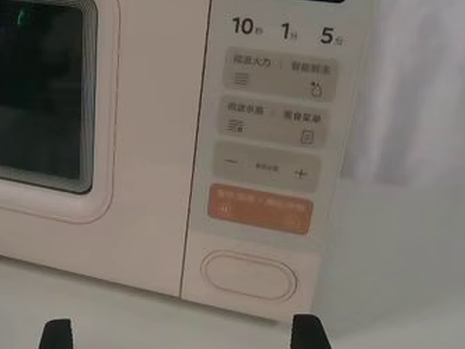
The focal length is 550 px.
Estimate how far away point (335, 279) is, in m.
0.414
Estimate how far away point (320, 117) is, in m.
0.288
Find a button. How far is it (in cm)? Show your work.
Location: (233, 272)
Edges: (202, 265), (296, 286)
Apparent size = √((296 - 202)² + (286 - 265)²) = 96 px
Real size ≈ 5.7 cm
Distance = focal length · real size / apparent size = 550 · 5.7 / 96 = 32.7 cm
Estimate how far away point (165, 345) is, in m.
0.335
